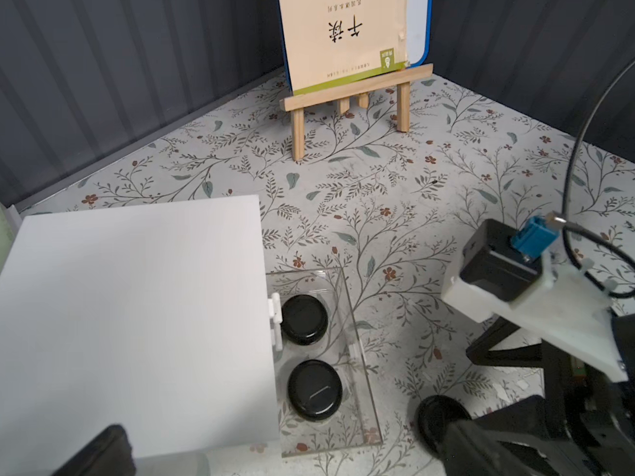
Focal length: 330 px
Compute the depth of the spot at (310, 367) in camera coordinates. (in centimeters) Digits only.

29.0

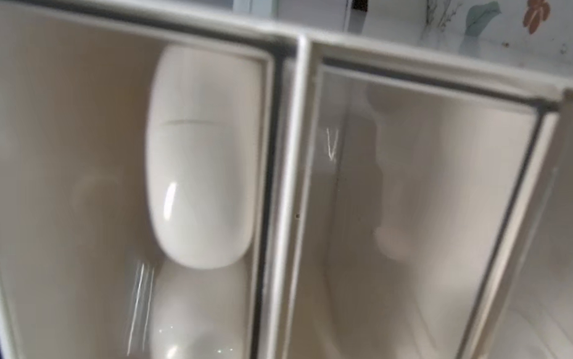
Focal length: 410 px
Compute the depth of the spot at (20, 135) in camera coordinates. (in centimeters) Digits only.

7.7

